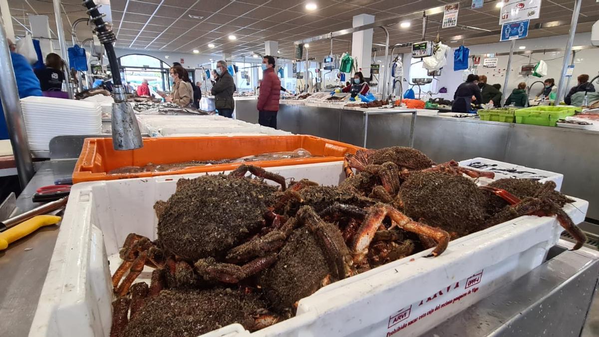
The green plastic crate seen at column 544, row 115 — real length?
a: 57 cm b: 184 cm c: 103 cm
a
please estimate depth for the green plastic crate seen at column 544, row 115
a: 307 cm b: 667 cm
a
